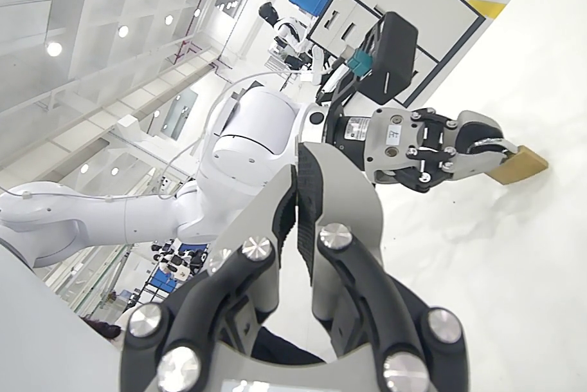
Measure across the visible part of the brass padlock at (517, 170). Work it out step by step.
Physical size ≈ 4.0 cm
Opposite edges: (502, 184), (537, 154)
Size in pixels = √((537 − 502)² + (184 − 154)²) = 46 px
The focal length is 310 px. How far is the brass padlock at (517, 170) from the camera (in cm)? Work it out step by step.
Depth = focal length × physical size / size in pixels = 310 × 4.0 / 46 = 27.0 cm
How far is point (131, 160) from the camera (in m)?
5.03
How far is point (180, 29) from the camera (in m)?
5.51
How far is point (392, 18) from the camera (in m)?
0.23
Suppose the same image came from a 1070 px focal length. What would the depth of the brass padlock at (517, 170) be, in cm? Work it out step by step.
Depth = focal length × physical size / size in pixels = 1070 × 4.0 / 46 = 93.0 cm
